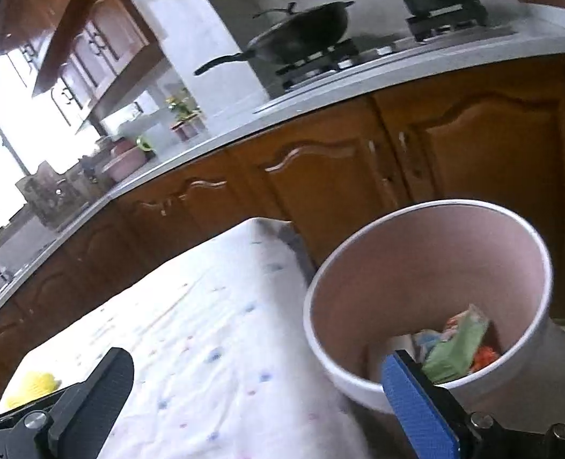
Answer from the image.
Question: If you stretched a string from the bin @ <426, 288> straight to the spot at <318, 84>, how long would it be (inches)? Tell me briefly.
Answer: Just about 23.4 inches.

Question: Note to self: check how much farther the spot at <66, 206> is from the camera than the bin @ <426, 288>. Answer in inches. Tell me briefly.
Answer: I'd say 51.0 inches.

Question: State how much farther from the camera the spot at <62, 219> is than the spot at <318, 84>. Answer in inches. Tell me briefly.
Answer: Approximately 34.4 inches.

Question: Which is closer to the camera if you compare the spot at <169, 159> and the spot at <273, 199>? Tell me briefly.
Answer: The nearer one is the spot at <273, 199>.

